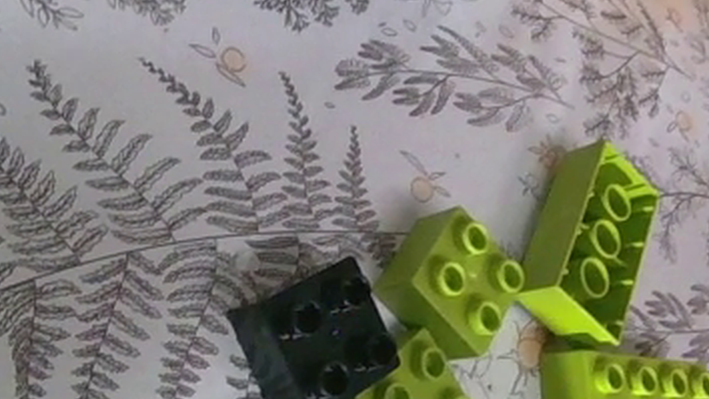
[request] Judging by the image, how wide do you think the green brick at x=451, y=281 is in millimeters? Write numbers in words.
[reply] thirty-six millimetres
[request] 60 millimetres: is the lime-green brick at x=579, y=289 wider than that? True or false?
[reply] false
